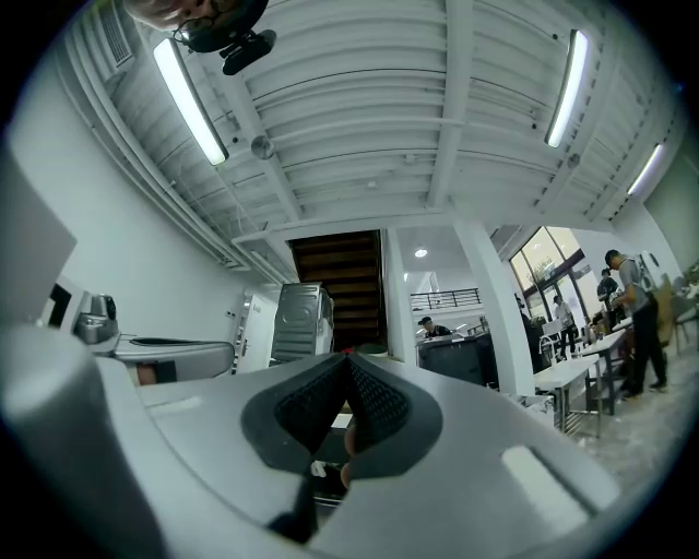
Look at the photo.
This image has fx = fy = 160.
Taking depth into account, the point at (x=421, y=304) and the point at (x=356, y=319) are 15.5 feet apart.
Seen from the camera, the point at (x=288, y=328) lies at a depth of 5.1 feet.
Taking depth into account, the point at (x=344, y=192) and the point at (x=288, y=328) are 5.2 feet apart.
